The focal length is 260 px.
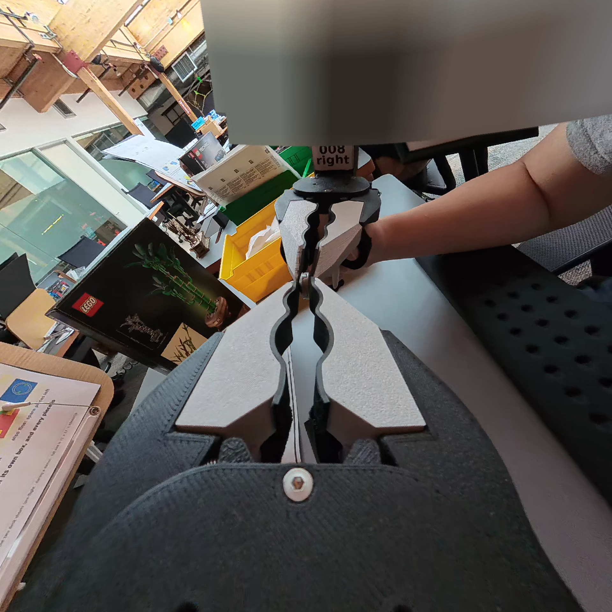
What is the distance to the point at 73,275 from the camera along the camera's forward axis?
6.906ft

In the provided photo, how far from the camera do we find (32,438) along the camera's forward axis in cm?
32.0

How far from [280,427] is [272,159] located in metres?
0.638

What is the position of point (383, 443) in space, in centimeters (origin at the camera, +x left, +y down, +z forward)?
(-1.8, 3.3, 6.1)

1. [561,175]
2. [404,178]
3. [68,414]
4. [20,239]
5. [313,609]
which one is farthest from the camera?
[20,239]

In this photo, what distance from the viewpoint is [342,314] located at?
10.5 cm

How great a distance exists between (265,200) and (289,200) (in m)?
0.595

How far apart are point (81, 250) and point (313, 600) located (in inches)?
156.16

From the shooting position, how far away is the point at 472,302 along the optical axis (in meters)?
0.299

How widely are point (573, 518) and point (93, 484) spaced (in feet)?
0.951

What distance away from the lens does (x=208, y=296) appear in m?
0.492

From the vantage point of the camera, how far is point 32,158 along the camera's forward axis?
454.1 centimetres

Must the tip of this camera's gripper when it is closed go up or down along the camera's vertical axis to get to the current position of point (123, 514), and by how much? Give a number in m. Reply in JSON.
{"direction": "down", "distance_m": 0.052}

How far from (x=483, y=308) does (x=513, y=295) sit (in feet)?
0.113

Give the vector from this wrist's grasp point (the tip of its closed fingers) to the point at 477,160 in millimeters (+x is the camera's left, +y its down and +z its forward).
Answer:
(-385, -312, 422)

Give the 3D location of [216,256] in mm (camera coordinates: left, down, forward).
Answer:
(301, -168, 863)

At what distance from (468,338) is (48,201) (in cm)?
651.2

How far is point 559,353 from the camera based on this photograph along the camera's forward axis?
8.91 inches

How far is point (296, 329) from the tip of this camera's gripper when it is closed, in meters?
0.315

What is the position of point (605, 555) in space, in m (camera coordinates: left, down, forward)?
(-0.194, 0.162, 0.167)

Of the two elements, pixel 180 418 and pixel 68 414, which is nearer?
pixel 180 418

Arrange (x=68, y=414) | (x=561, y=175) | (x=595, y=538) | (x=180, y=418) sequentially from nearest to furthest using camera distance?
(x=180, y=418)
(x=595, y=538)
(x=561, y=175)
(x=68, y=414)

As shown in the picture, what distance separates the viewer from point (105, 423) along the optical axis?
6.477 feet

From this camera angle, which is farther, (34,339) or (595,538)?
(34,339)

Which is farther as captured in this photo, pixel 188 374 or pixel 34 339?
pixel 34 339

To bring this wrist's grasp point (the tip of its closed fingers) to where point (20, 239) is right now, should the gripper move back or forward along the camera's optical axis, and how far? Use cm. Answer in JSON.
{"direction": "forward", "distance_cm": 366.0}

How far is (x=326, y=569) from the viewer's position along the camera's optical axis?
0.132 ft
